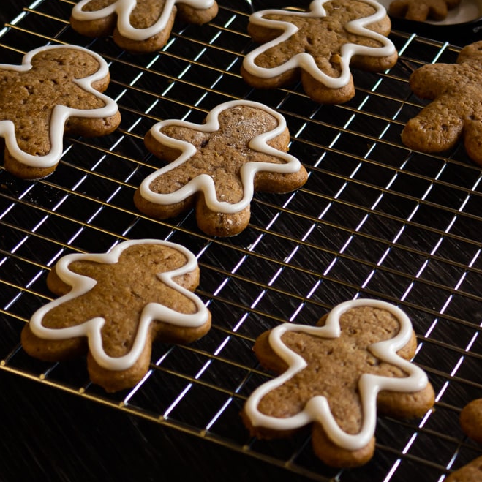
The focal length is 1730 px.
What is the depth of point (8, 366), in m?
0.65
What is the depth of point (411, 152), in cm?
74.6
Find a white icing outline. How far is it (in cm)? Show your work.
Location: (364, 382)
Edge pixels: (248, 418), (410, 339)
Size in pixels = sqrt((410 - 248)^2 + (418 - 339)^2) = 180 px
Real size ≈ 6.5 cm
Depth = focal length * real size / size in pixels = 1730 * 6.5 / 180 = 62.5 cm
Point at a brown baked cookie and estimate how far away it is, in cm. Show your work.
Location: (339, 379)
Edge pixels: (245, 420), (416, 346)
Size in pixels = sqrt((416 - 245)^2 + (420 - 346)^2) = 186 px
Real size ≈ 6.8 cm
Depth = focal length * real size / size in pixels = 1730 * 6.8 / 186 = 63.2 cm
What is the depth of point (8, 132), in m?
0.72
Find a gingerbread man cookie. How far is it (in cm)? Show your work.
Location: (118, 310)
Edge pixels: (23, 347), (197, 277)
Size in pixels = sqrt((197 - 23)^2 + (347 - 277)^2) = 188 px
Real size ≈ 7.0 cm
Depth = focal length * real size / size in pixels = 1730 * 7.0 / 188 = 64.4 cm
